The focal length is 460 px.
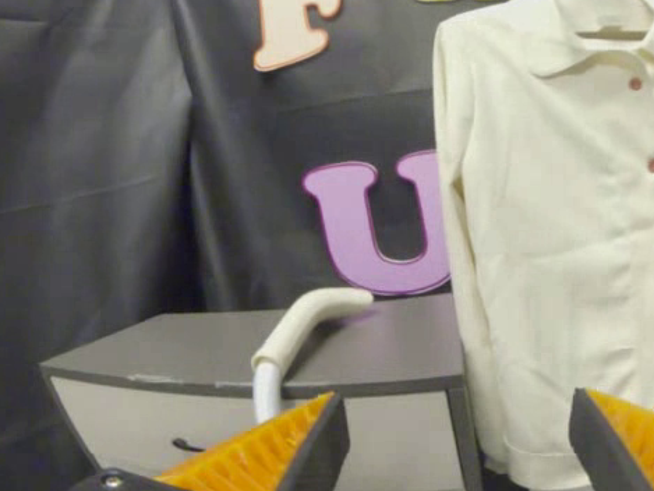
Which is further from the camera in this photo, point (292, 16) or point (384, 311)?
point (292, 16)

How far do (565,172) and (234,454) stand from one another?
39.1 cm

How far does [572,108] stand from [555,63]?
0.055 metres

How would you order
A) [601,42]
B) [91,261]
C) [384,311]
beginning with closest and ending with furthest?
[601,42]
[384,311]
[91,261]

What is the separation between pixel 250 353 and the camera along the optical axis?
0.513 meters

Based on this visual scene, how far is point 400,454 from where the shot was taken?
37.6cm

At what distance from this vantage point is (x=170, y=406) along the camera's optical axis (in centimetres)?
44.1

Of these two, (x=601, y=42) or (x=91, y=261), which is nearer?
(x=601, y=42)

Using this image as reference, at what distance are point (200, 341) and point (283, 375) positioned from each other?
0.222 m

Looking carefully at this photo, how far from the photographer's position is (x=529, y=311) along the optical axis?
0.393 m

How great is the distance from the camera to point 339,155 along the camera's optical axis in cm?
88.4

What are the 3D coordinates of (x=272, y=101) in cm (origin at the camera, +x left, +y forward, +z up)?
(12.6, 90.0, 33.3)

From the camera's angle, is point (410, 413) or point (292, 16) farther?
point (292, 16)

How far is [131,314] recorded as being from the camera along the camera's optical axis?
80.2 centimetres

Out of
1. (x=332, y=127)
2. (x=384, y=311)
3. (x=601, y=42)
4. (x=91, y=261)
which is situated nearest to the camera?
(x=601, y=42)

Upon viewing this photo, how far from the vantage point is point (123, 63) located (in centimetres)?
83.7

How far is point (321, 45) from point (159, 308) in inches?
26.14

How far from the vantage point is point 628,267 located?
36.3cm

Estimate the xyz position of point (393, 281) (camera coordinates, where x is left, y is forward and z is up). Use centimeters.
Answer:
(-13.1, 90.2, -8.1)

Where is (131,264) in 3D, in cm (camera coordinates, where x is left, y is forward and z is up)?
(37.7, 81.6, -4.5)

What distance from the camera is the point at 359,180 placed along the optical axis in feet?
2.902

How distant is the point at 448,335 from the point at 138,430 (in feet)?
1.267

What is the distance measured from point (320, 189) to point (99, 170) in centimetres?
44.9
